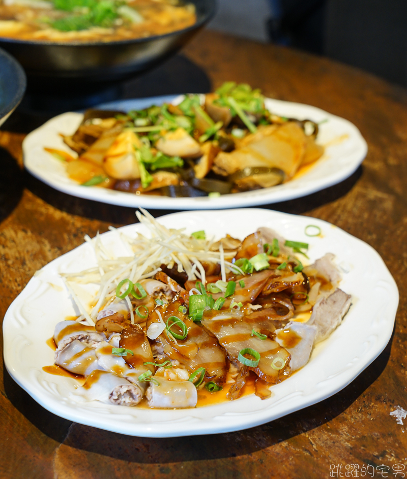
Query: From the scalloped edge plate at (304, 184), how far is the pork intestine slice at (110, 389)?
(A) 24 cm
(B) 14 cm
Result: A
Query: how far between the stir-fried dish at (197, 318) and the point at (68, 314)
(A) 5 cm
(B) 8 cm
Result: B
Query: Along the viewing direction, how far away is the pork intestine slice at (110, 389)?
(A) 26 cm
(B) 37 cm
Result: B
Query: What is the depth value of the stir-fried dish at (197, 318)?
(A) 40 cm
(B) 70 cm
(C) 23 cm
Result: A
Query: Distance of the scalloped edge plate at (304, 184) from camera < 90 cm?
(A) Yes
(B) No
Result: A
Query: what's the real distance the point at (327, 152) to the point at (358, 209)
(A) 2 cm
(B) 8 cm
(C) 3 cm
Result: B
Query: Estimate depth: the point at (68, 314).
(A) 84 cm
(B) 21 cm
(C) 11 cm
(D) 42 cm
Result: D
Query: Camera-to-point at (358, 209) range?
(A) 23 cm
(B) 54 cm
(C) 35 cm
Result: B
